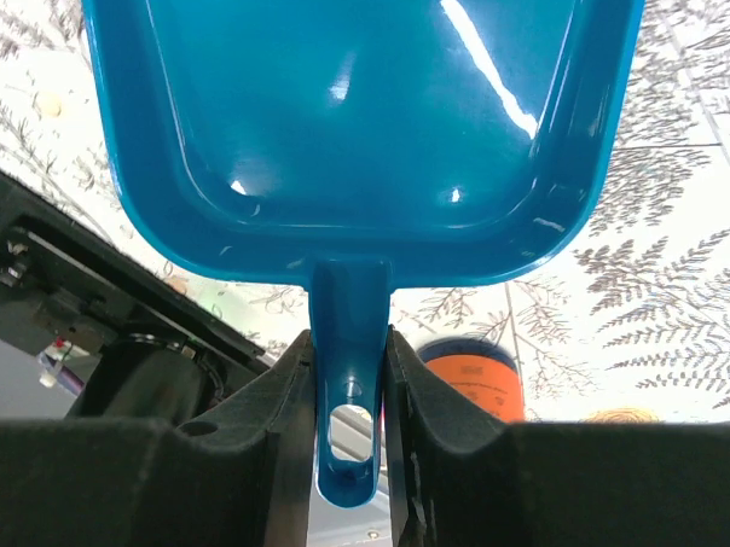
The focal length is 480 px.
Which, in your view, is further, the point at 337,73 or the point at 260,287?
the point at 260,287

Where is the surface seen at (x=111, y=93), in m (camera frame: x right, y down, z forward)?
(-0.058, -0.041, 0.108)

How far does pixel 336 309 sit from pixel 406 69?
6.6 centimetres

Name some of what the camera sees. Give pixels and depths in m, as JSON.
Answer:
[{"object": "blue dustpan", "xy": [357, 117], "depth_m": 0.129}]

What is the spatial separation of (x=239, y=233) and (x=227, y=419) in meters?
0.068

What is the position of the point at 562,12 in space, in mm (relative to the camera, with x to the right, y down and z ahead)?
(49, -65, 118)

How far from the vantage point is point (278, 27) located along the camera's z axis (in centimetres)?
12.0

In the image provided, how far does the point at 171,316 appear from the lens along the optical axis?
0.241 m

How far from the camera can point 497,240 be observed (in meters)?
0.132

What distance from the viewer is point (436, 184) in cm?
13.4

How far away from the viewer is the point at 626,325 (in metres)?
0.213

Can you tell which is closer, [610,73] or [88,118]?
[610,73]

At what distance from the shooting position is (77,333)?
0.861 feet

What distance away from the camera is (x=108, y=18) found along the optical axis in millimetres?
105

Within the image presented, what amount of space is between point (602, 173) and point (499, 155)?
29 mm

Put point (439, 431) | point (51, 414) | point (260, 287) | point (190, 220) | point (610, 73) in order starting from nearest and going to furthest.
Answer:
point (439, 431) → point (610, 73) → point (190, 220) → point (260, 287) → point (51, 414)

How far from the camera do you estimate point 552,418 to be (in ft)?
0.892

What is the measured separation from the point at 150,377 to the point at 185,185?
5.15 inches
